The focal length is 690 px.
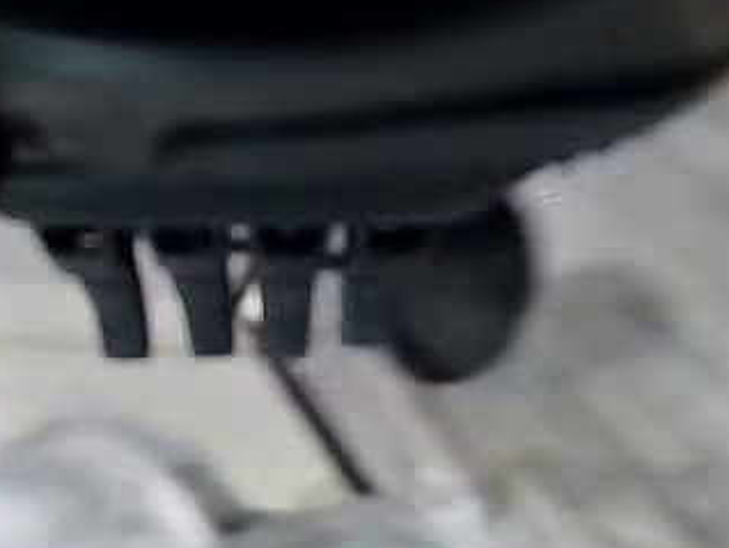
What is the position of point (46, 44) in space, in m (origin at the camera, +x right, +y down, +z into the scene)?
(-0.022, -0.016, 0.049)

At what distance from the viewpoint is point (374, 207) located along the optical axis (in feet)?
0.27

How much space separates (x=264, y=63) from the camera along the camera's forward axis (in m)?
0.05

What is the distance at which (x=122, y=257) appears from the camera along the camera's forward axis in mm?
131

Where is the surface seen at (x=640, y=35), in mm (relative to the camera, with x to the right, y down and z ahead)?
(21, -18, 60)

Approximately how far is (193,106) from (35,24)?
0.01 m

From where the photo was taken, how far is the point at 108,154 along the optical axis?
63mm

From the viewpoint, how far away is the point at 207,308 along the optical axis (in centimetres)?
14.6

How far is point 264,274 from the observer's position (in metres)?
0.14

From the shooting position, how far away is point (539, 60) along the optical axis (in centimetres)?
5.9

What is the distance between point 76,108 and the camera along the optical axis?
55mm

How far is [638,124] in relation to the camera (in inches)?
2.78

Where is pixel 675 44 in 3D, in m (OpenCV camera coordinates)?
(0.024, -0.018, 0.063)
